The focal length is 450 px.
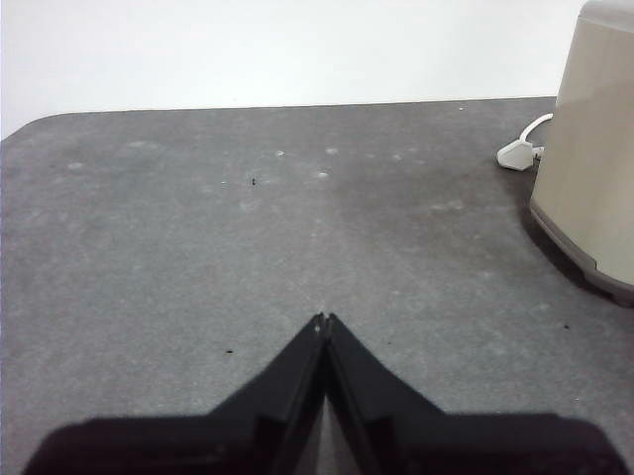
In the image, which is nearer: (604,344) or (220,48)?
(604,344)

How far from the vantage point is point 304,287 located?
0.333 metres

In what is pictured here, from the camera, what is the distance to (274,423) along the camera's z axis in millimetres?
68

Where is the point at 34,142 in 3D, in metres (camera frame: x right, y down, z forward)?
(-0.382, -0.127, 0.594)

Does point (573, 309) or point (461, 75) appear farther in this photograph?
point (461, 75)

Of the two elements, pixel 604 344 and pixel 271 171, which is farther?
pixel 271 171

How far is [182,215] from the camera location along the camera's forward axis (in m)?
0.425

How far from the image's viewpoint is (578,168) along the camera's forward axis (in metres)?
0.317

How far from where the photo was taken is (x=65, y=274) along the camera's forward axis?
1.144ft

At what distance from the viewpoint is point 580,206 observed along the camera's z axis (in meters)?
0.316

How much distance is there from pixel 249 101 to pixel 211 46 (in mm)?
94

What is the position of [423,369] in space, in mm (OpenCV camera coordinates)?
(59, 78, 268)

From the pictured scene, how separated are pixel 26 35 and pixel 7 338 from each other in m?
0.534

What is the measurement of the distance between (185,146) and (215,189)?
0.137m

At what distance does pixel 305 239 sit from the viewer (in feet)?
1.274

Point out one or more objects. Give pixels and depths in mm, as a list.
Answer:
- toaster (594, 148): 298 mm

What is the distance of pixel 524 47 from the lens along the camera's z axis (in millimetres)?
714
